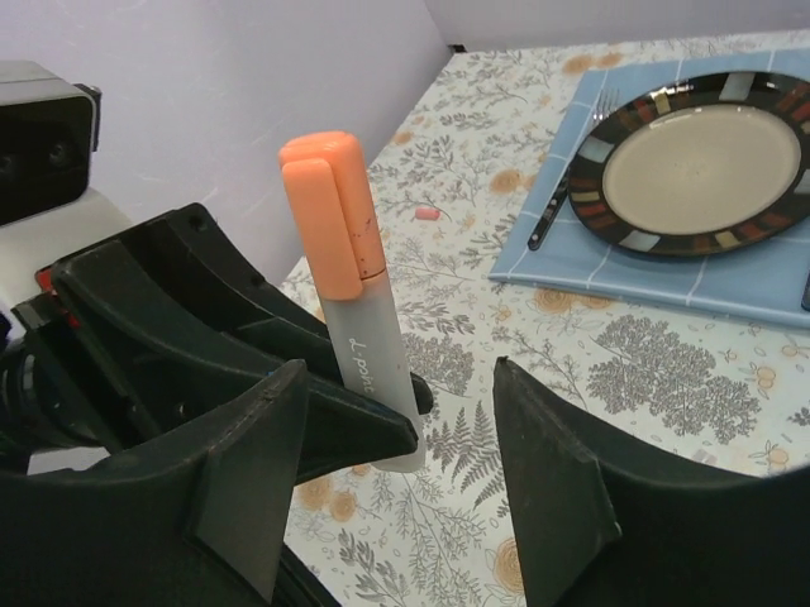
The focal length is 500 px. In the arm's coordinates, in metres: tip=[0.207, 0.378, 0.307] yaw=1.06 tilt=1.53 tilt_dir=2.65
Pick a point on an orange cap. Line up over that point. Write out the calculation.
Orange cap: pixel (327, 189)
Spot straight below the gripper: (603, 553)
Error right in the image ≈ 0.007 m, after correcting for the viewing angle (in raw pixels, the point is left of the landing spot)
Error up in the image ≈ 0.027 m
Image right, in the arm's axes = (cos(yaw), sin(yaw)) = (cos(1.06), sin(1.06)) = (0.489, 0.872)
Image up, in the arm's axes = (-sin(yaw), cos(yaw)) = (-0.872, 0.489)
Move = error right × image right + error up × image up = 0.007 × (0.489, 0.872) + 0.027 × (-0.872, 0.489) = (-0.020, 0.019) m
Target = tip + move = (0.207, 0.378) + (-0.020, 0.019) = (0.187, 0.397) m
Distance to move = √((-0.020)² + 0.019²) = 0.028 m
Already lined up (within 0.02 m)? 0.028 ≥ 0.02, so no
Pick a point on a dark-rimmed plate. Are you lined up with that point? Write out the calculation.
Dark-rimmed plate: pixel (722, 186)
Spot straight below the gripper: (603, 553)
Error right in the image ≈ 0.171 m
Error up in the image ≈ 0.279 m
Image right, in the arm's axes = (cos(yaw), sin(yaw)) = (cos(1.06), sin(1.06)) = (0.489, 0.872)
Image up, in the arm's axes = (-sin(yaw), cos(yaw)) = (-0.872, 0.489)
Move = error right × image right + error up × image up = 0.171 × (0.489, 0.872) + 0.279 × (-0.872, 0.489) = (-0.160, 0.286) m
Target = tip + move = (0.207, 0.378) + (-0.160, 0.286) = (0.047, 0.664) m
Distance to move = √((-0.160)² + 0.286²) = 0.328 m
Lined up (within 0.02 m)? 0.328 ≥ 0.02, so no
